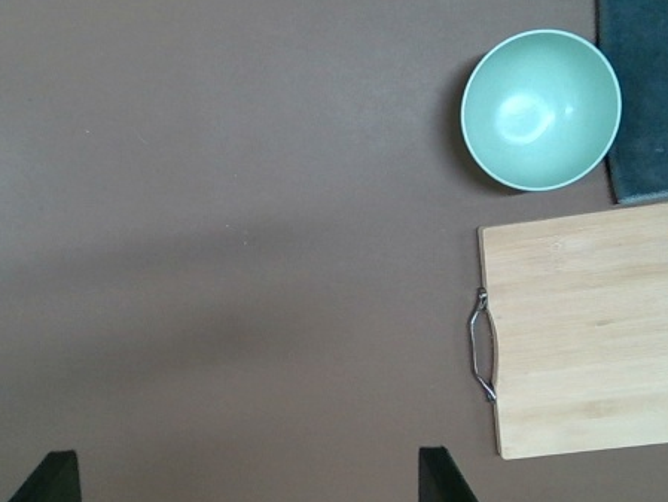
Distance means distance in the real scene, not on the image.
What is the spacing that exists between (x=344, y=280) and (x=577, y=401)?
25.8 centimetres

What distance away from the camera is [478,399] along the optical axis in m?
0.589

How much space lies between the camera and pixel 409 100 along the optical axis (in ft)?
1.789

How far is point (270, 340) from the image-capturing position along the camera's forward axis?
22.66 inches

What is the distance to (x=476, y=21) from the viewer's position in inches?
21.12

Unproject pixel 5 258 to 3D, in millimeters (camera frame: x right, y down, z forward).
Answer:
(-333, 8, 557)

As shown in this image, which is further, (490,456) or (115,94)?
(490,456)

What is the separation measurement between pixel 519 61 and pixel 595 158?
10.6 centimetres

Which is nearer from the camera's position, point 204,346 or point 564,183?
point 564,183

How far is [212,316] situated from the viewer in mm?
570

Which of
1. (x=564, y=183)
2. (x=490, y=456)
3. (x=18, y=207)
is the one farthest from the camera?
(x=490, y=456)

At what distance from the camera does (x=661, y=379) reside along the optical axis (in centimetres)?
58.1

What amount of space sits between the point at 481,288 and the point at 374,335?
0.113 meters

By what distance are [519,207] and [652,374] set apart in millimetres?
208

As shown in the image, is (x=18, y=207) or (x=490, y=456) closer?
(x=18, y=207)

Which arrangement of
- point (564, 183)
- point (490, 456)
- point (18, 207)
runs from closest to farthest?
point (564, 183) < point (18, 207) < point (490, 456)

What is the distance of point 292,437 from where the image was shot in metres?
0.592

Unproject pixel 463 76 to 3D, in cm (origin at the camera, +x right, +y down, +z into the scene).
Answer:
(11.9, -16.2, 54.3)

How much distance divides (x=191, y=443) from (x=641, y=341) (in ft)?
1.504

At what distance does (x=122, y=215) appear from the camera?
55.3 cm

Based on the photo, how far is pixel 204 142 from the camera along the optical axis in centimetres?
54.5

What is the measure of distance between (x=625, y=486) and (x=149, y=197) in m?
0.560

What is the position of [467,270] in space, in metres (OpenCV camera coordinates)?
(0.129, 0.019, 0.570)
